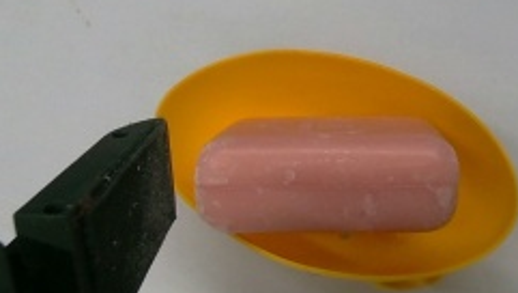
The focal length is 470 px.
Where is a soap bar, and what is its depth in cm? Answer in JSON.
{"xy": [357, 173], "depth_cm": 13.2}
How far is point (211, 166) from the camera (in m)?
0.135
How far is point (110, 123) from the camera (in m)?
0.240
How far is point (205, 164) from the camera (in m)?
0.136
